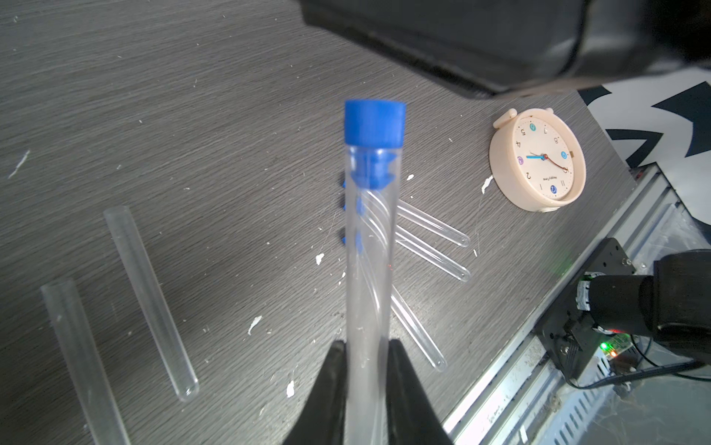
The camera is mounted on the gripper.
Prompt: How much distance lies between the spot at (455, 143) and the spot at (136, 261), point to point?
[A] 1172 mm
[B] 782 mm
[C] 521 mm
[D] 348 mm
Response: D

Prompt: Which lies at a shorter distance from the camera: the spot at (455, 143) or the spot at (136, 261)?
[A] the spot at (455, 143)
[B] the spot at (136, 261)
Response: B

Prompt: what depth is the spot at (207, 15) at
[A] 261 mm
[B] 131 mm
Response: A

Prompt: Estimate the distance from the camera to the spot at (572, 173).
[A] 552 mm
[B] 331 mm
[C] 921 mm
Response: B

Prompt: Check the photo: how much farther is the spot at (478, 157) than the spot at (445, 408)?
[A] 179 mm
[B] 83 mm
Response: B

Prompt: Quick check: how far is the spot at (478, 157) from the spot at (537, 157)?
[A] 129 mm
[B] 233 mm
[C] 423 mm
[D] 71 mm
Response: D

